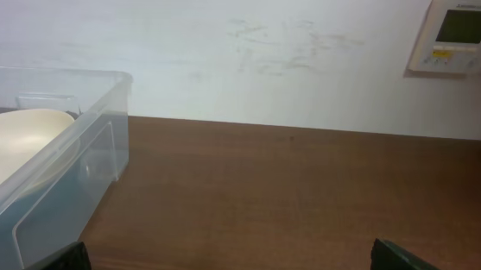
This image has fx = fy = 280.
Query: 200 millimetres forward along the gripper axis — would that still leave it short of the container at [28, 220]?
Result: Nope
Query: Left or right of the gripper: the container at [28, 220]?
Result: Left
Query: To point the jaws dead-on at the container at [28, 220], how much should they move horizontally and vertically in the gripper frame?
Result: Left: 148 millimetres; down: 61 millimetres
